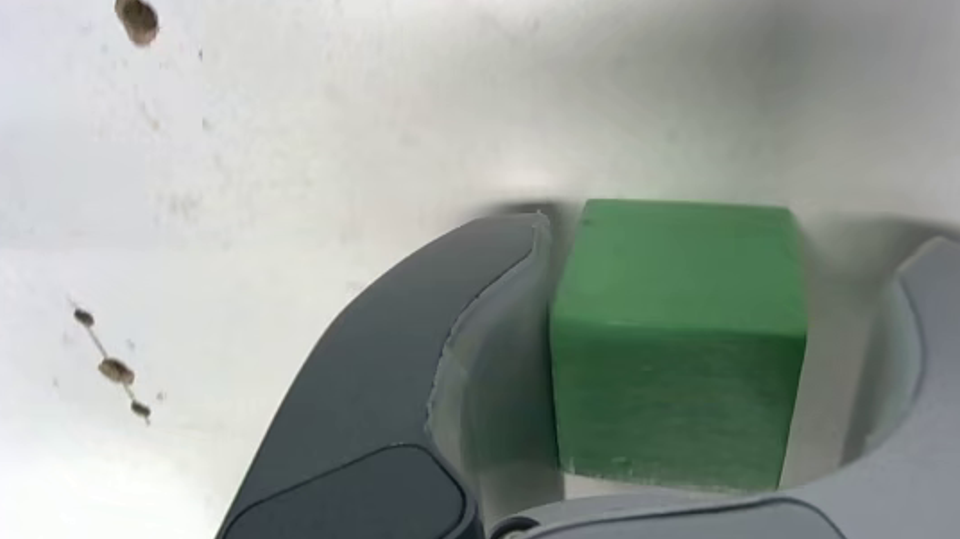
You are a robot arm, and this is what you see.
Teleop here, how wide is the green cube near (679, 303) so I can set the jaws?
A: 23 millimetres
B: 13 millimetres
C: 39 millimetres
D: 8 millimetres
C
